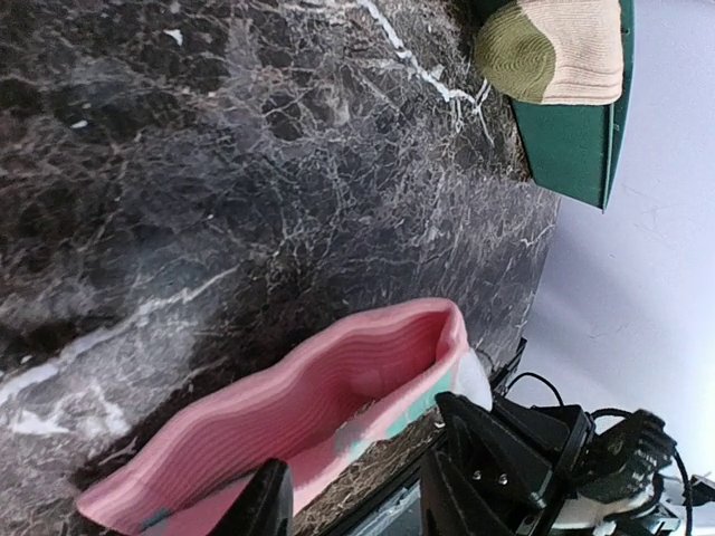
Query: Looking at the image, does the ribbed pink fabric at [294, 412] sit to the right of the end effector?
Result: no
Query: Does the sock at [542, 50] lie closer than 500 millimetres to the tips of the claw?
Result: yes
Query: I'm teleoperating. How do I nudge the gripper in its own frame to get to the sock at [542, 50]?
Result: right: 100 millimetres, then up: 124 millimetres, then forward: 132 millimetres
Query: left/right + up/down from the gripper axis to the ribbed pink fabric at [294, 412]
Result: left: 24 millimetres, then down: 27 millimetres
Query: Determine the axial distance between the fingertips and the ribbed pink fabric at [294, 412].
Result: 48 millimetres
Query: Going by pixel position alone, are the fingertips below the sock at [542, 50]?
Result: yes
